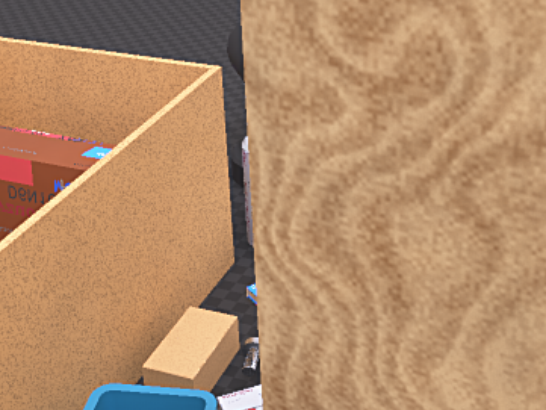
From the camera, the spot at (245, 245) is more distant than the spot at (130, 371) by 201 millimetres.
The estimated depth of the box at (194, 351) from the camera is 853 millimetres.
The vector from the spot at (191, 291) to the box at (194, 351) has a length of 109 millimetres.
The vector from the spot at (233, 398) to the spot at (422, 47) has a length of 529 millimetres.
